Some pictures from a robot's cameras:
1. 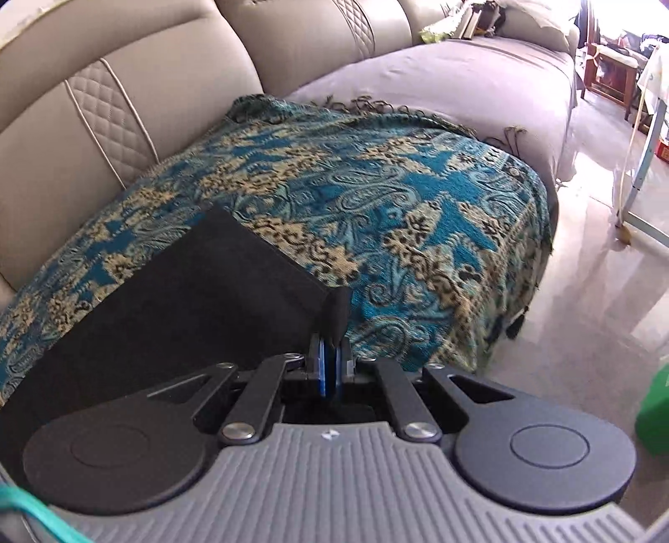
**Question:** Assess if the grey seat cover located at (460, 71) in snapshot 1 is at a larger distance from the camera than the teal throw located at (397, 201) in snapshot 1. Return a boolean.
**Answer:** True

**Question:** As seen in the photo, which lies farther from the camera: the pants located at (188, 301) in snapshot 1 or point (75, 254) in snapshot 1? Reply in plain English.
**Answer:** Point (75, 254) in snapshot 1.

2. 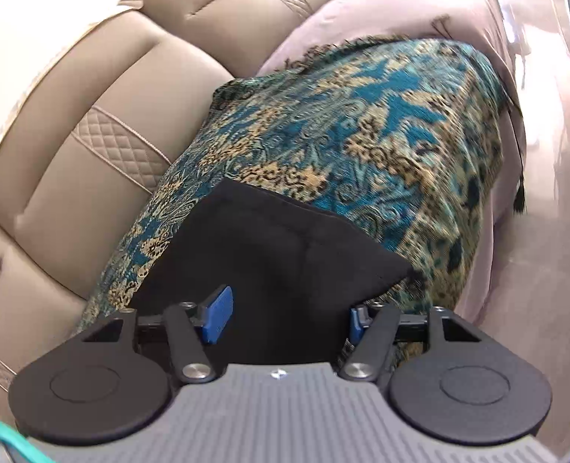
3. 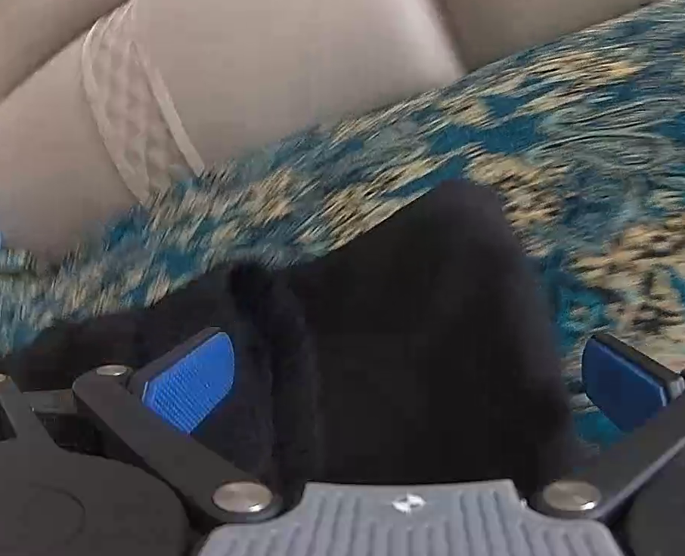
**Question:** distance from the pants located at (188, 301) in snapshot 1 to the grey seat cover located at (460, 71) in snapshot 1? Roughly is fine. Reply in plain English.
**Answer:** Roughly 700 millimetres in a straight line.

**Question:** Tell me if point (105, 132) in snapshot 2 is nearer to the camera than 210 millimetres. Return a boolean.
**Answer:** False

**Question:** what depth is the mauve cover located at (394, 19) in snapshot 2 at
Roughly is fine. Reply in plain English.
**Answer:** Somewhere near 349 millimetres.

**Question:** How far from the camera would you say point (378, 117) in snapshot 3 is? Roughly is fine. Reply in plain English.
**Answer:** Maybe 472 millimetres.

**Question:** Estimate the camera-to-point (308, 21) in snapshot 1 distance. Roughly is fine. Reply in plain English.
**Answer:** Looks like 599 millimetres.

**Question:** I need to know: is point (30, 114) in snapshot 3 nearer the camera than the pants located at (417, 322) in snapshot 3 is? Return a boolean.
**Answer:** False

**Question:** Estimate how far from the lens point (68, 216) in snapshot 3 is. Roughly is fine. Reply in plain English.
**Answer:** About 640 millimetres.

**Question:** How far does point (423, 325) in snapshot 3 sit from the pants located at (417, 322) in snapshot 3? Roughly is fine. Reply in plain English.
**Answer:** approx 3 millimetres

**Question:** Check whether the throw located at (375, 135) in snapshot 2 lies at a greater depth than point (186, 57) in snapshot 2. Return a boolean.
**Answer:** False

